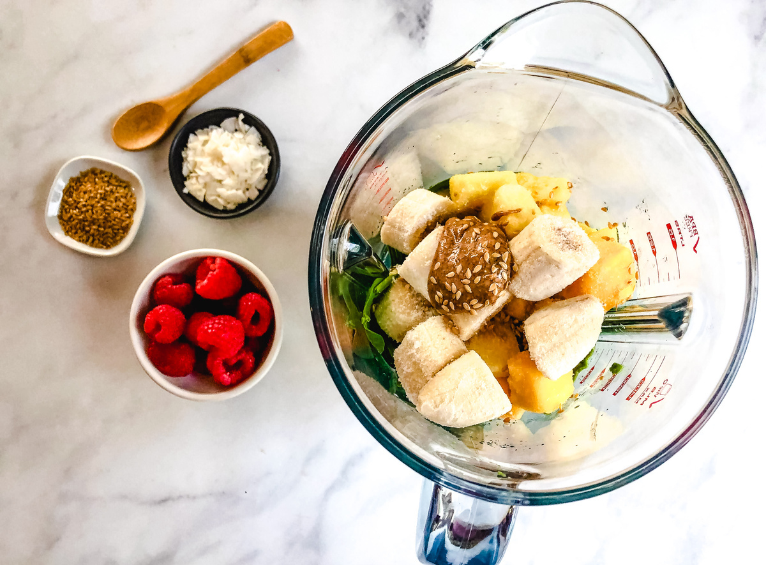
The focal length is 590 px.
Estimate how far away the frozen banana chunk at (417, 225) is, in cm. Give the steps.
Edges: (384, 243), (441, 195)
Real size ≈ 3.4 cm
Apparent size = √((441 − 384)² + (243 − 195)²) = 75 px
Depth = focal length × real size ÷ apparent size = 590 × 3.4 ÷ 75 = 26.7 cm
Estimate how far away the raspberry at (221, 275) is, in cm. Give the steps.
Edges: (195, 280), (241, 280)
Real size ≈ 2.5 cm
Apparent size = 241 − 195 = 46 px
Depth = focal length × real size ÷ apparent size = 590 × 2.5 ÷ 46 = 32.1 cm
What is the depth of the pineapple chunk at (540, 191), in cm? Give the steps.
Edges: (516, 178), (572, 186)
Real size ≈ 2.7 cm
Apparent size = √((572 − 516)² + (186 − 178)²) = 57 px
Depth = focal length × real size ÷ apparent size = 590 × 2.7 ÷ 57 = 27.9 cm
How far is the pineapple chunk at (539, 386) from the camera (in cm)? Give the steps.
Edges: (508, 381), (573, 381)
Real size ≈ 2.9 cm
Apparent size = 573 − 508 = 65 px
Depth = focal length × real size ÷ apparent size = 590 × 2.9 ÷ 65 = 26.3 cm
